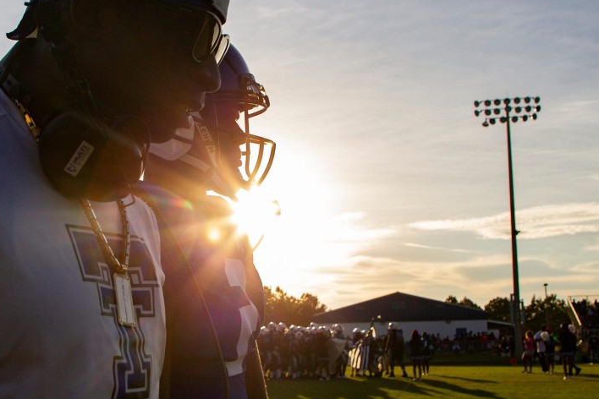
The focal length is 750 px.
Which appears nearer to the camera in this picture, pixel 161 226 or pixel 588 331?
pixel 161 226

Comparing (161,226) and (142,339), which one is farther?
(161,226)

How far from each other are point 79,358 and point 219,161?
248 centimetres

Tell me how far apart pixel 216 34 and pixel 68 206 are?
683 mm

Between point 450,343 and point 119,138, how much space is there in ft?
195

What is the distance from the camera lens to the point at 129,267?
1615mm

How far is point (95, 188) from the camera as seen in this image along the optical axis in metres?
1.49

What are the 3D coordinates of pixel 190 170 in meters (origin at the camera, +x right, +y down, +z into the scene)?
(-0.49, -0.13, 3.37)

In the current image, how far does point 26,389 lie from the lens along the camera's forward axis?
124cm

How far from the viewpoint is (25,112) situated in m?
1.50

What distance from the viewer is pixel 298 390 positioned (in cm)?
2319

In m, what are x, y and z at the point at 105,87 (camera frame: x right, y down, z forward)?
(-0.43, -0.25, 1.65)

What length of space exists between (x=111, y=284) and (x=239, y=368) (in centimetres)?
154

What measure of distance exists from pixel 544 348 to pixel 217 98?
92.3 ft

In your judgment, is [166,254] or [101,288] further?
[166,254]

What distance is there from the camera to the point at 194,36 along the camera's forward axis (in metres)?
1.82

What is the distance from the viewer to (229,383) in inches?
111

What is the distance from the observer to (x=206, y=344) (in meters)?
2.67

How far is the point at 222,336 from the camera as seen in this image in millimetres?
2803

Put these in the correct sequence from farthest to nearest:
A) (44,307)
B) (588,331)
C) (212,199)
(588,331), (212,199), (44,307)

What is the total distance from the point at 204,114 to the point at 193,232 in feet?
3.46

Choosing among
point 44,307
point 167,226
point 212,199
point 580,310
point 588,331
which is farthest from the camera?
point 580,310

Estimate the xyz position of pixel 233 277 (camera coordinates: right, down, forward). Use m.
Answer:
(-0.27, 0.32, 3.04)
